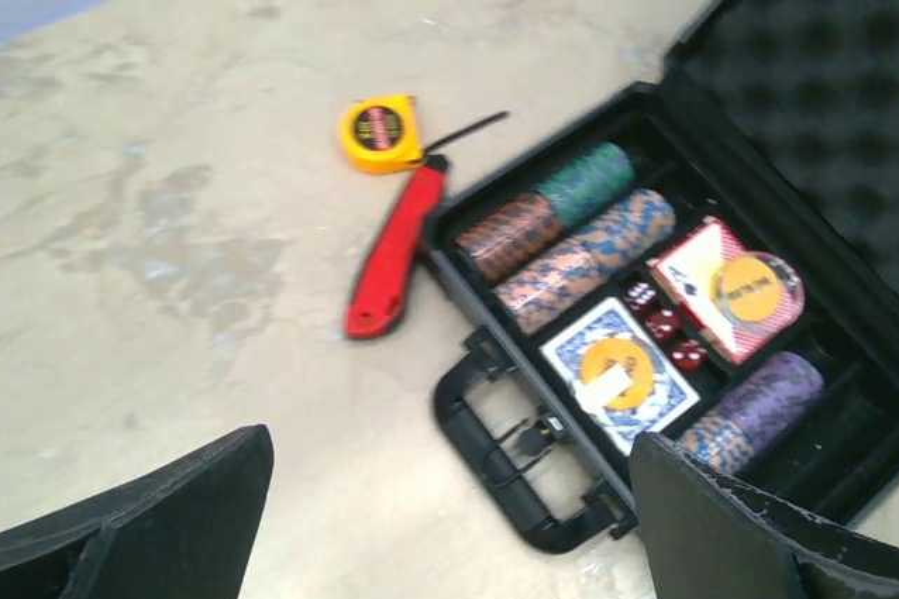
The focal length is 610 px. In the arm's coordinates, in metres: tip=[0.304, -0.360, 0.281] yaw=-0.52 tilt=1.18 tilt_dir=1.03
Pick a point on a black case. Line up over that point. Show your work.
Black case: pixel (872, 113)
Spot straight below the gripper: (443, 511)
Error right in the picture ≈ 0.272 m
Error up in the picture ≈ 0.243 m
Picture right, in the arm's axes = (cos(yaw), sin(yaw)) = (cos(-0.52), sin(-0.52)) = (0.868, -0.497)
Picture up, in the arm's axes = (-sin(yaw), cos(yaw)) = (0.497, 0.868)
Move = error right × picture right + error up × picture up = 0.272 × (0.868, -0.497) + 0.243 × (0.497, 0.868) = (0.357, 0.076) m
New position = tip + move = (0.304, -0.360) + (0.357, 0.076) = (0.661, -0.284) m
Distance to move = √(0.357² + 0.076²) = 0.365 m
Lined up to begin with (within 0.02 m)? 0.365 ≥ 0.02, so no
